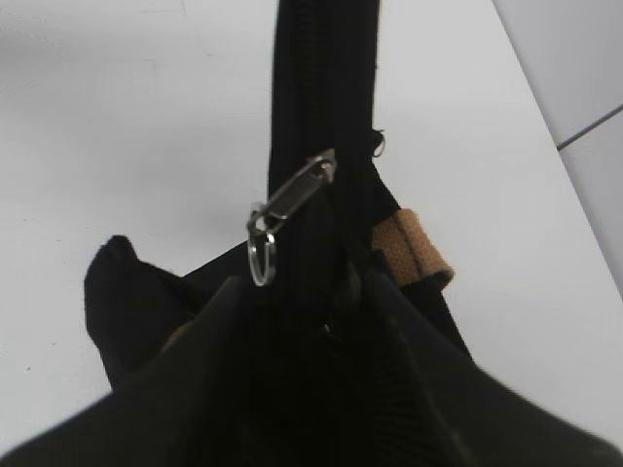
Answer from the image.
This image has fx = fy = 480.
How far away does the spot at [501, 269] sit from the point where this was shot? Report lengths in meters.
0.41

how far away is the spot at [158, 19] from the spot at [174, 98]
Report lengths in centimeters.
8

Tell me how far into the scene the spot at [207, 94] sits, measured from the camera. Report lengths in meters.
0.39

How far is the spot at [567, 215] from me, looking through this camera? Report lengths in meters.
0.45

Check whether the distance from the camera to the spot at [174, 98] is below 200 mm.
No

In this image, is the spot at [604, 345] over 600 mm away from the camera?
No

